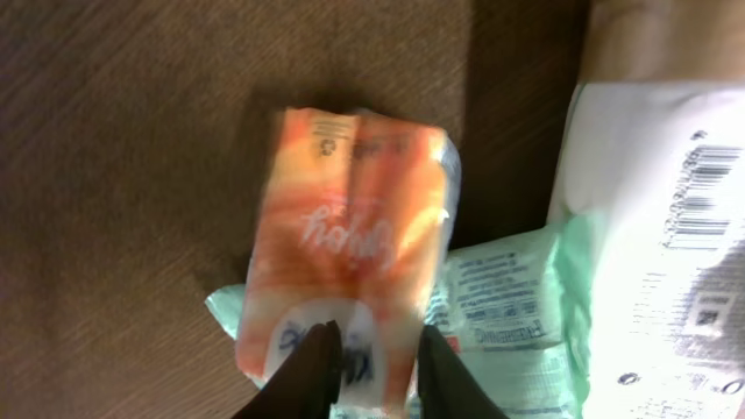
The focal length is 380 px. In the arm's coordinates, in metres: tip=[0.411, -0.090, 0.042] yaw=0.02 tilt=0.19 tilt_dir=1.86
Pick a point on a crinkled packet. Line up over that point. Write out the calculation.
Crinkled packet: at (357, 210)
Going straight down, the gripper lands at: (368, 346)
Gap right in the picture ~ -0.003 m
Gap up in the picture ~ 0.032 m
Picture right, in the arm's axes = (cos(yaw), sin(yaw)) = (cos(0.02), sin(0.02)) = (1.000, 0.020)
Picture up, in the arm's axes = (-sin(yaw), cos(yaw)) = (-0.020, 1.000)
Move = gap right * picture right + gap up * picture up = -0.003 * (1.000, 0.020) + 0.032 * (-0.020, 1.000) = (-0.004, 0.032) m
Target = tip + move = (0.411, -0.090) + (-0.004, 0.032) = (0.407, -0.058) m
Length of the move = sqrt((-0.004)**2 + 0.032**2) = 0.032 m
Lined up to begin with (within 0.02 m)? 0.032 >= 0.02, so no
